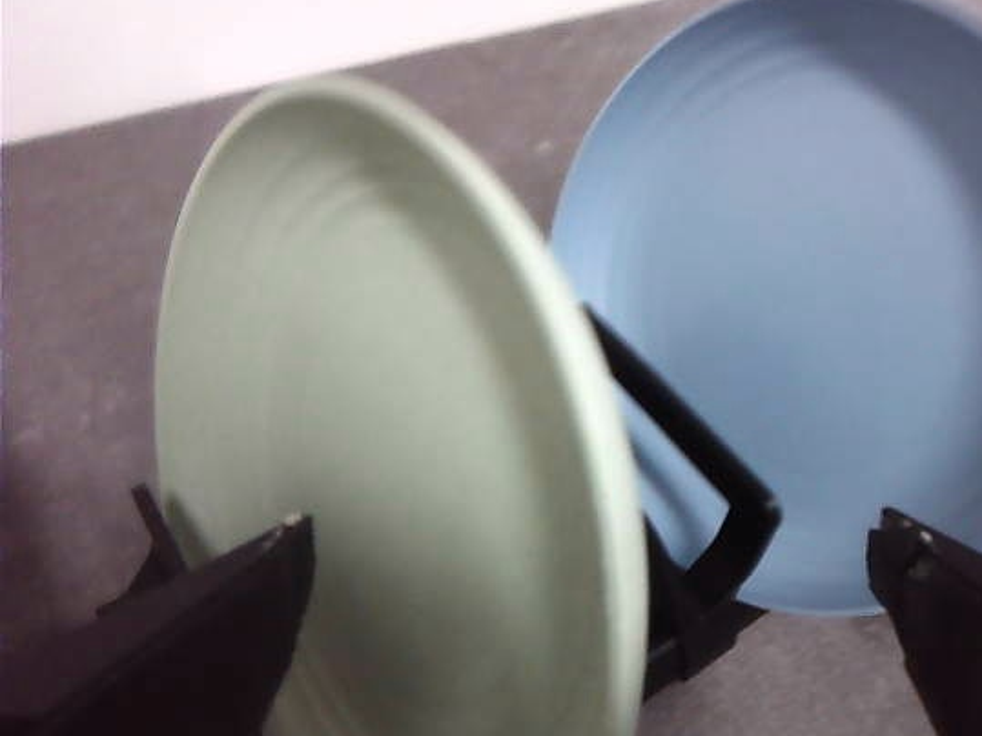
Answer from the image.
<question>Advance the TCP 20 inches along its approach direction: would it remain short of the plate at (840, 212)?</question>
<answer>No.</answer>
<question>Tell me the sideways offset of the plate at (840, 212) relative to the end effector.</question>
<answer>Right 3.3 inches.</answer>
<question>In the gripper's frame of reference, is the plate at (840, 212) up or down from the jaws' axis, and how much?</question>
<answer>Up 0.9 inches.</answer>
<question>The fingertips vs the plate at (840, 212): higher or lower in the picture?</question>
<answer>Lower.</answer>
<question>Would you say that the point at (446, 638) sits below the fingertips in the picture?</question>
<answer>Yes.</answer>
